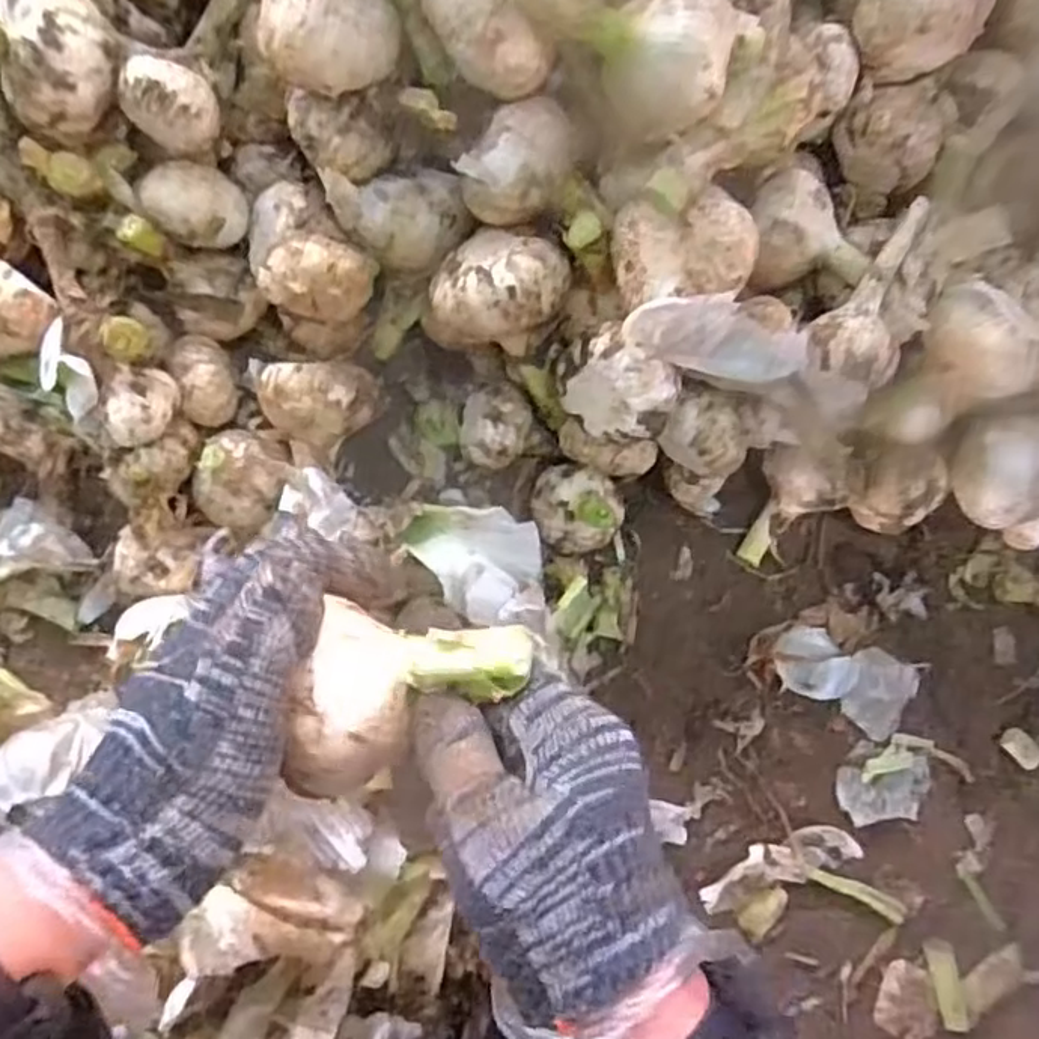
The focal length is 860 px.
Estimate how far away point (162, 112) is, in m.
0.362
